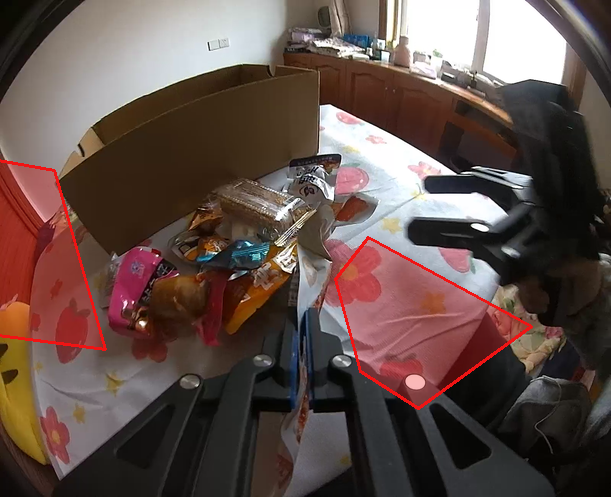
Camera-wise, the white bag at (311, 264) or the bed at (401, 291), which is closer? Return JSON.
{"value": "white bag"}

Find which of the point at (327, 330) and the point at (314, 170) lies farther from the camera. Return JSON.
{"value": "point at (314, 170)"}

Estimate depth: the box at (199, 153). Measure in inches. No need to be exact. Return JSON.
{"value_in": 8}

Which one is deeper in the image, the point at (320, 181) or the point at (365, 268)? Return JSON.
{"value": "point at (320, 181)"}

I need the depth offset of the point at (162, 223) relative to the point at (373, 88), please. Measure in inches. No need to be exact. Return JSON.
{"value_in": -37}

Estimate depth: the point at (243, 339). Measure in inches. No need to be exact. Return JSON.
{"value_in": 7}

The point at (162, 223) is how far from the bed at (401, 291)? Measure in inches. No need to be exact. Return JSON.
{"value_in": 10}

